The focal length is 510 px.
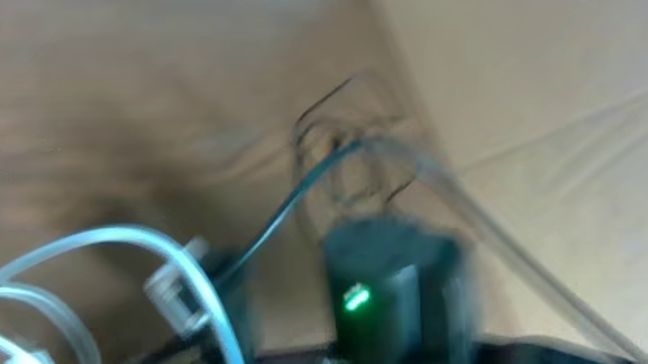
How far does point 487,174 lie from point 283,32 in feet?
1.394

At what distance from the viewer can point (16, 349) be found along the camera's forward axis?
0.280 meters

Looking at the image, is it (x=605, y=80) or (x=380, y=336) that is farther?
(x=605, y=80)

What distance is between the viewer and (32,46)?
37.1cm

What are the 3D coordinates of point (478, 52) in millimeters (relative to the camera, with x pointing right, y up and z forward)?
(243, 205, 852)

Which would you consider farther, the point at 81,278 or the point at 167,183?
the point at 167,183

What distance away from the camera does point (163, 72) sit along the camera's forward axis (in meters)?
0.466

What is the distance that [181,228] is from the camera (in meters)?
0.418

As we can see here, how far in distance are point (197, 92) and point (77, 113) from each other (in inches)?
5.28

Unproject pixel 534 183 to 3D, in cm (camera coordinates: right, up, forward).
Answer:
(32.5, -0.4, 82.9)

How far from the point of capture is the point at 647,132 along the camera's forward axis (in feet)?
2.430

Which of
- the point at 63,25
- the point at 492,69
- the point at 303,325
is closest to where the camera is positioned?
the point at 63,25

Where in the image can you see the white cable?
(0, 358)

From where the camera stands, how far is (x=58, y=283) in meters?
0.323

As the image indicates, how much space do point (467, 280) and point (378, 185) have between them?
46.3 cm

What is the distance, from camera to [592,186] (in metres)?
0.784

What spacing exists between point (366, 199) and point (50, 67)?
399 mm

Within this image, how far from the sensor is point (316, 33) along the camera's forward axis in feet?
2.327
